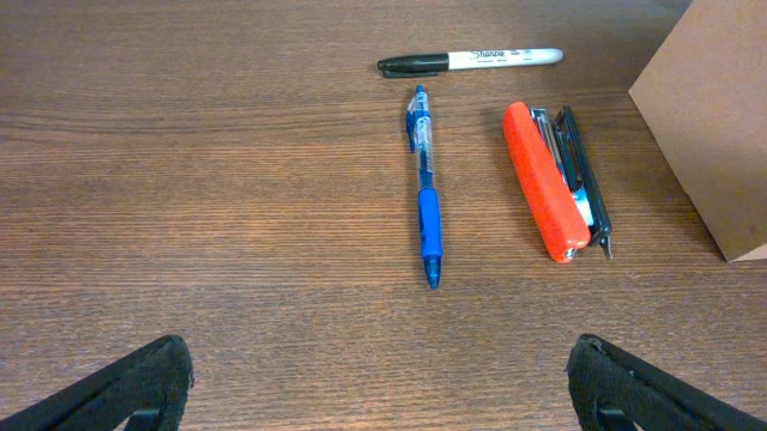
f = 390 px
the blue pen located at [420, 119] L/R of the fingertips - Right.
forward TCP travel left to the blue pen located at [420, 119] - 0.18 m.
